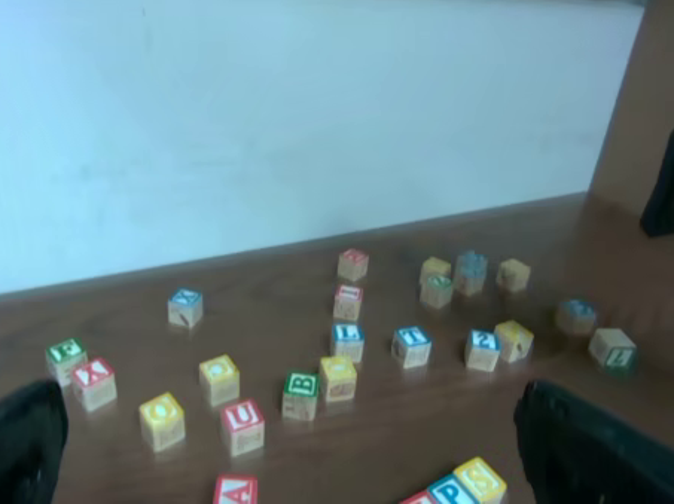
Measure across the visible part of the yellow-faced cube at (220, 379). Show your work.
True size ~ 3.6 cm
Opposite edges: (203, 386), (239, 373)
Apparent size = sqrt((239 - 203)**2 + (386 - 373)**2) = 38 px
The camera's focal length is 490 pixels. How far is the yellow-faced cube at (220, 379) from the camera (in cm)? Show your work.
Depth = focal length * true size / apparent size = 490 * 3.6 / 38 = 46.4 cm
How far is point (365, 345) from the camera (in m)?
0.55
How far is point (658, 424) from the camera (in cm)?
47.0
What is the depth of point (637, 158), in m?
0.92
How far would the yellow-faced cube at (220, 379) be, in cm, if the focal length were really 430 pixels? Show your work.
Depth = focal length * true size / apparent size = 430 * 3.6 / 38 = 40.7 cm
